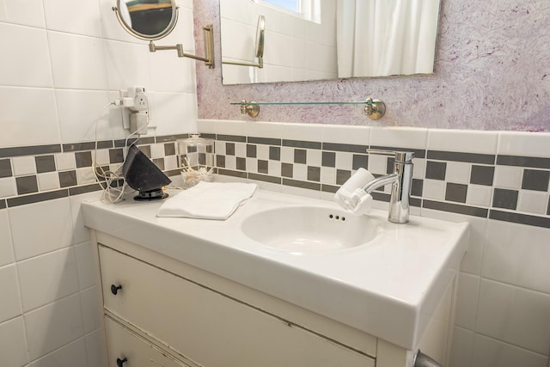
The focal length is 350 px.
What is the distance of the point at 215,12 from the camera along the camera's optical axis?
126cm

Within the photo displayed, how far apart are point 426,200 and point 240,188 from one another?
0.57m

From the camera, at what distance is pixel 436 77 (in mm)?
858

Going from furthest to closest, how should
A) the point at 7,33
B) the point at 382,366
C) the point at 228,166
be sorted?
the point at 228,166 > the point at 7,33 > the point at 382,366

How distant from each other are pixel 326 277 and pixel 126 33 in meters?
1.02

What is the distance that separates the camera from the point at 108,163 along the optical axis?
3.76 ft

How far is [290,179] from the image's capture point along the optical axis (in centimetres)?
116

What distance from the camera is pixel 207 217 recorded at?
917 millimetres

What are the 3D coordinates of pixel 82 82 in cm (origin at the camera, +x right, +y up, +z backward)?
(-58, 30, -105)

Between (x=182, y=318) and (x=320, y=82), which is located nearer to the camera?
(x=182, y=318)

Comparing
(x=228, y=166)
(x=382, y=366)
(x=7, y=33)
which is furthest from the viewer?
(x=228, y=166)

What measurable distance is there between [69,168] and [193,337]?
62 cm

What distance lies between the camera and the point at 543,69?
28.9 inches

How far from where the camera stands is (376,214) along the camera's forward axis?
957 millimetres

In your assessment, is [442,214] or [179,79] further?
[179,79]

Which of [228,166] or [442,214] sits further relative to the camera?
[228,166]

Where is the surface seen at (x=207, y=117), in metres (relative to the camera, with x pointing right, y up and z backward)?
(-0.27, 0.26, -1.37)

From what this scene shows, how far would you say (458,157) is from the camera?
848 millimetres

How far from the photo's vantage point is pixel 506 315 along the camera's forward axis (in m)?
0.83

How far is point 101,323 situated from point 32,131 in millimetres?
663

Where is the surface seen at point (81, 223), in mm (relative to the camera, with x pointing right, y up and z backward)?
(-617, -129, -1104)

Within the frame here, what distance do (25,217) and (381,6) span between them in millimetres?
1130

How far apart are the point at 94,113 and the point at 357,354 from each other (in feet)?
3.29
